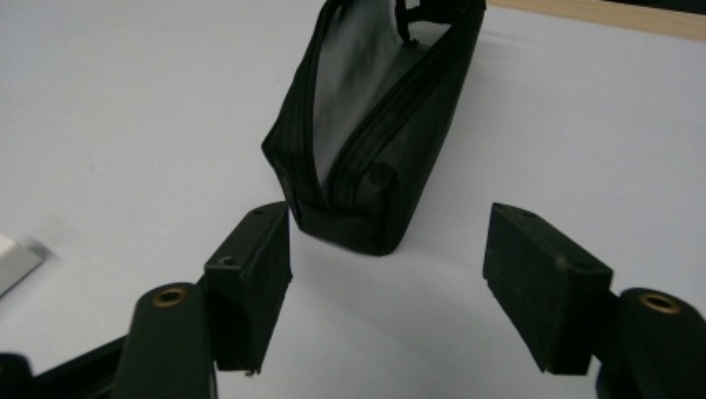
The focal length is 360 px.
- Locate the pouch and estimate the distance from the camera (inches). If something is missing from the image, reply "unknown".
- column 375, row 125, 6 inches
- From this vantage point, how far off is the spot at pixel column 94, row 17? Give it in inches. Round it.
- It's about 15 inches away.
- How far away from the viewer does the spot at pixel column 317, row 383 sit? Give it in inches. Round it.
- 6 inches from the camera.
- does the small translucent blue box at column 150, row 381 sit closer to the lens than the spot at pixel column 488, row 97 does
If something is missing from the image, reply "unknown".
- unknown
